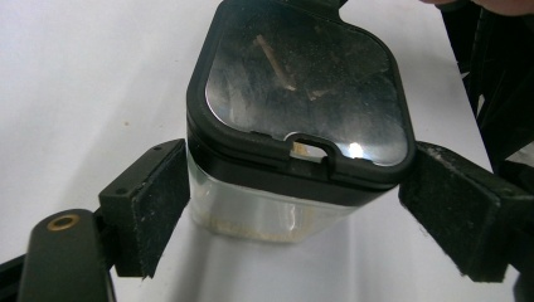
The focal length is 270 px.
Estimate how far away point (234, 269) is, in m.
0.137
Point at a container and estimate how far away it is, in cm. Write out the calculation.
Pixel: (301, 145)
Opposite edges: (188, 120), (409, 120)
Size in pixels = 409 - 188 = 221 px
Actual size ~ 6.5 cm
Depth = focal length * actual size / size in pixels = 270 * 6.5 / 221 = 7.9 cm
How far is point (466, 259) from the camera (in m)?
0.071
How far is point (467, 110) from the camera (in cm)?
25.4
